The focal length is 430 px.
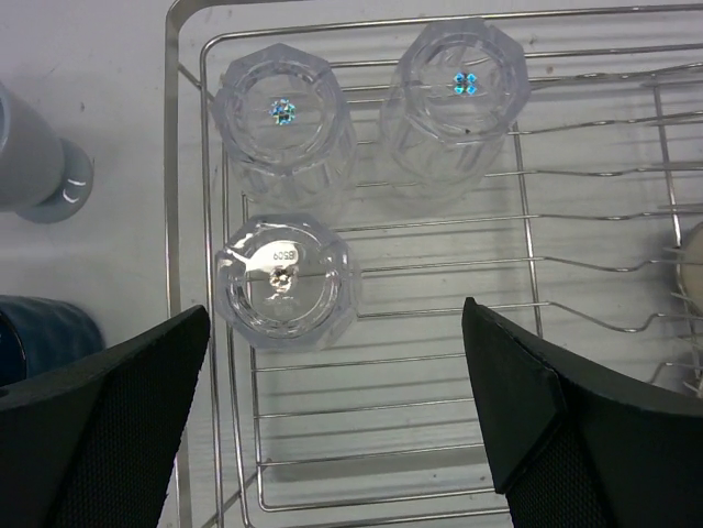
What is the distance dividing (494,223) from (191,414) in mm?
258

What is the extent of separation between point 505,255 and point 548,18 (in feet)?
0.638

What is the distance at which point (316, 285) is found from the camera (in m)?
0.199

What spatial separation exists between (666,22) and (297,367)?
392 millimetres

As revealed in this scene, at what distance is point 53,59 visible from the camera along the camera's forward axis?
324 mm

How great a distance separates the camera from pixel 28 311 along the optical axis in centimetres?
24.2

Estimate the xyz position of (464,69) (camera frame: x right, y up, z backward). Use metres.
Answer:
(0.052, 0.097, -0.209)

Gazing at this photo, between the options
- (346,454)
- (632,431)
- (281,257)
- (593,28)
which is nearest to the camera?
(632,431)

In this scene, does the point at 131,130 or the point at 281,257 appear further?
the point at 131,130

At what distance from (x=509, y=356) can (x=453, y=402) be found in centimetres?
20.7

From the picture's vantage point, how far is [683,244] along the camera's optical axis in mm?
292

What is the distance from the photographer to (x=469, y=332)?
14.2 cm

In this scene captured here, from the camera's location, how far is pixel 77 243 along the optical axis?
1.017 feet

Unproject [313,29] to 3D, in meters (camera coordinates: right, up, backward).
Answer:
(-0.029, 0.156, -0.279)

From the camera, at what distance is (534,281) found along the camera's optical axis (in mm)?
313

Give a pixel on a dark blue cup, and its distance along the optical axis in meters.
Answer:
(38, 336), 0.238 meters

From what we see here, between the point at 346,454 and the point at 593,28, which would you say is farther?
the point at 593,28

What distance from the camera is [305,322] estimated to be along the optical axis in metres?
0.200
